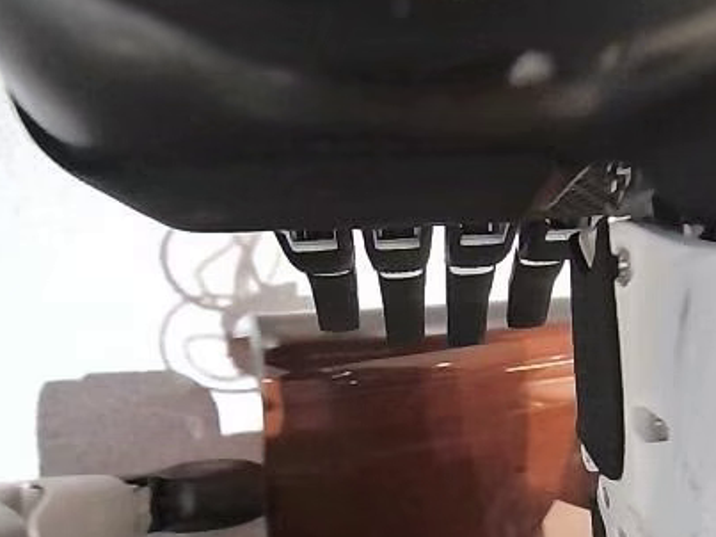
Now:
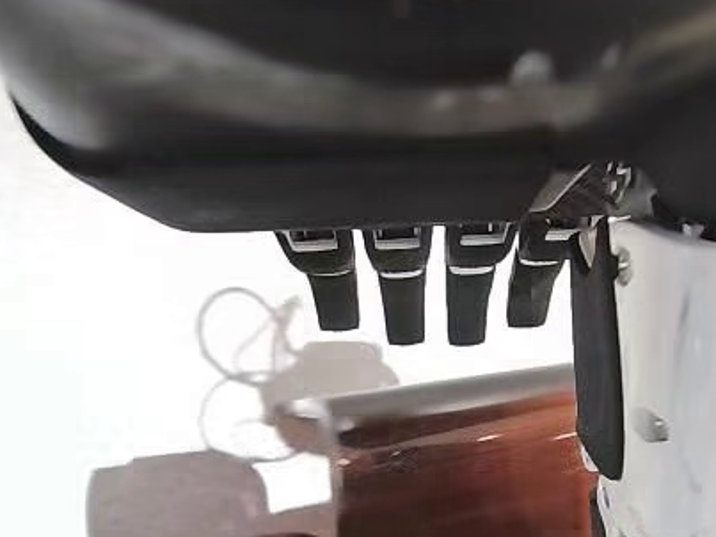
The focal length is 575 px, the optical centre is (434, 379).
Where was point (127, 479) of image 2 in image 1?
[78, 392]
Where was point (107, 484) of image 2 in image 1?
[58, 396]
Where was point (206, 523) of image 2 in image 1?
[154, 442]
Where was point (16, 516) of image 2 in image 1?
out of view
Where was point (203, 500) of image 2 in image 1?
[152, 419]
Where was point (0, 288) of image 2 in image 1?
out of view
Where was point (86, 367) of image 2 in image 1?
[39, 273]
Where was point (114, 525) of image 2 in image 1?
[60, 435]
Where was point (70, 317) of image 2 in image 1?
[24, 220]
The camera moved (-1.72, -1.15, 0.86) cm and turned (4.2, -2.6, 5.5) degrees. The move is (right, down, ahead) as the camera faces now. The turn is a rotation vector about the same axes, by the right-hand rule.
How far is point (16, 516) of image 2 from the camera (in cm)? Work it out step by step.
In image 1: out of view, so can't triangulate
Estimated depth: about 48.9 cm
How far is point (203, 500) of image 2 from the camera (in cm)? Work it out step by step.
In image 1: (152, 419)
Lens distortion: small
With the camera's turn undone = (152, 419) rotated by (-4.2, 2.6, -5.5) degrees = (188, 486)
Disparity in x = 188 - 203 = -15 px
Pixels from centre = 188 - 434 = -246 px
Depth = (focal length * move right - pixels from centre * move ahead) / disparity = (575 * (-1.72) - (-246) * 0.86) / (-15) = (-989 - (-211.56)) / (-15) = -777.44 / (-15) = 51.8 cm
